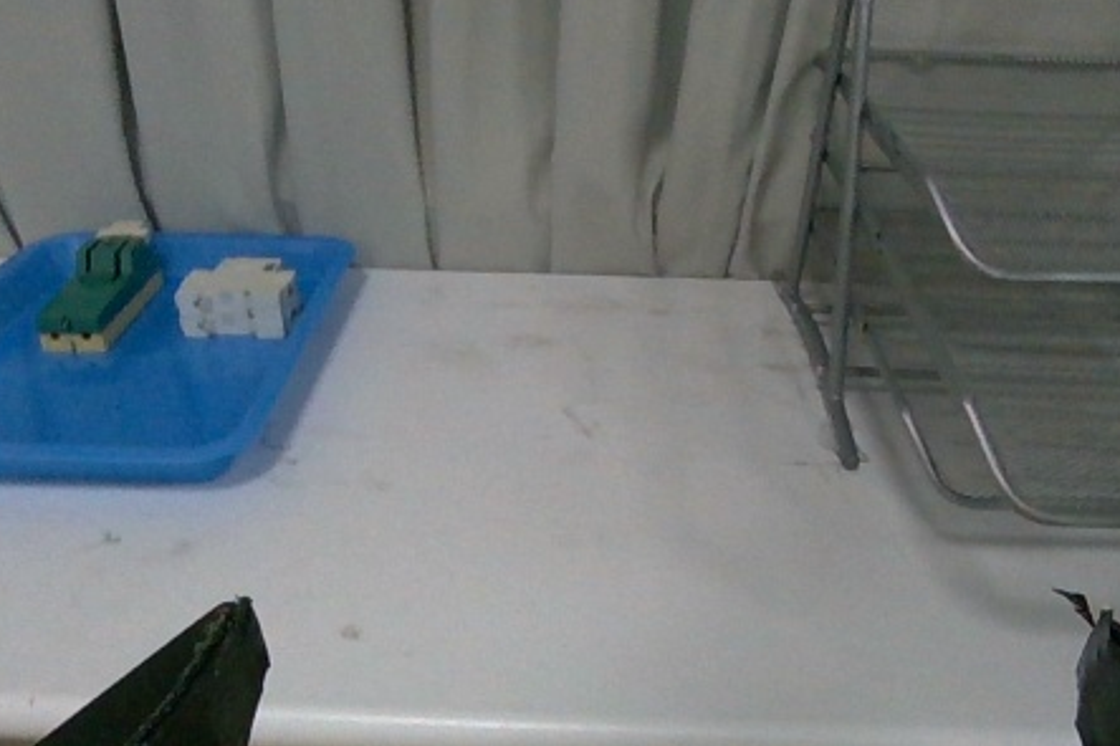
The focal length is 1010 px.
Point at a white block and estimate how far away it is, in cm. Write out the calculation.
Pixel: (241, 302)
Edges: (175, 295), (299, 299)
Size in the image = √((299 - 175)² + (299 - 295)²) = 124 px
Real size ≈ 8.7 cm
Distance = focal length · real size / size in the image = 1010 · 8.7 / 124 = 70.9 cm
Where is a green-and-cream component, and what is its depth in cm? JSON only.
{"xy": [99, 284], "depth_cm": 73.7}
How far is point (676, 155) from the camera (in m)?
0.74
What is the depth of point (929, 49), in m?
0.65
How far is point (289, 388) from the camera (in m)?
0.65
